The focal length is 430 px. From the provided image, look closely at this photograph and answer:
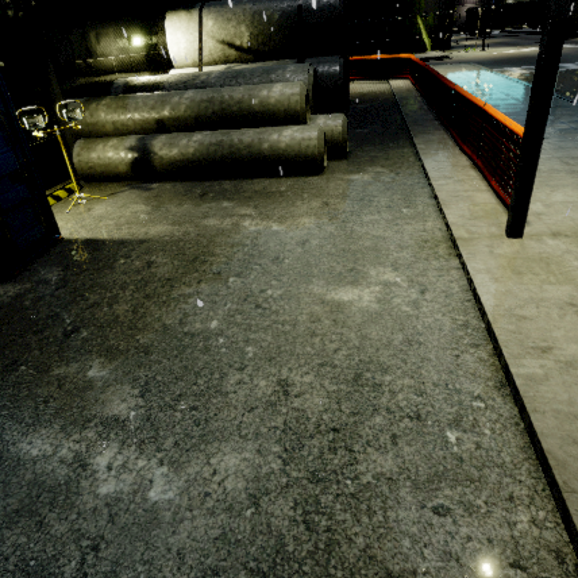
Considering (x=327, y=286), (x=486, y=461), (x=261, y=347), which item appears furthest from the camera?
(x=327, y=286)

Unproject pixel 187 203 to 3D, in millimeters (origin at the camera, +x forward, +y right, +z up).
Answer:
(8406, -1996, 1677)

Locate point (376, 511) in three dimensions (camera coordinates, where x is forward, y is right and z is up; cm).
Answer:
(278, 56, -142)

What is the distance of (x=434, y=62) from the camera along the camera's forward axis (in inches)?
1270

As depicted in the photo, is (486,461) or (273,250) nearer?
(486,461)

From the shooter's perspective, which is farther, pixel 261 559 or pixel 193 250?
pixel 193 250

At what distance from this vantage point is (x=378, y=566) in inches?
98.2

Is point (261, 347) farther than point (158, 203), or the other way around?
point (158, 203)

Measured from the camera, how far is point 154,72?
15062 millimetres

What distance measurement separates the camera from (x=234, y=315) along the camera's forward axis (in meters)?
4.87

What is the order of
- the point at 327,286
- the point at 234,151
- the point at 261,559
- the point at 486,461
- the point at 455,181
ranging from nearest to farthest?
1. the point at 261,559
2. the point at 486,461
3. the point at 327,286
4. the point at 455,181
5. the point at 234,151

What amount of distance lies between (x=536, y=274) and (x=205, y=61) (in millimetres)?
12904

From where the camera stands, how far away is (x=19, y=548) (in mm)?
2747

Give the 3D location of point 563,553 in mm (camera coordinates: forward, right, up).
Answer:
(2483, 1569, -1508)

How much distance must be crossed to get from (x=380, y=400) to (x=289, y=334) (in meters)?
1.25

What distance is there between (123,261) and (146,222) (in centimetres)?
156

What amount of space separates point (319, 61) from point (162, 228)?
8681mm

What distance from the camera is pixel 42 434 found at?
11.7 ft

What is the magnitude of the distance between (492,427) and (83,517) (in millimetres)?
2983

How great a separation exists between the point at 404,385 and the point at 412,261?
2.33 metres

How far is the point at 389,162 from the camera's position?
382 inches

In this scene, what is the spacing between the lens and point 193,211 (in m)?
7.97
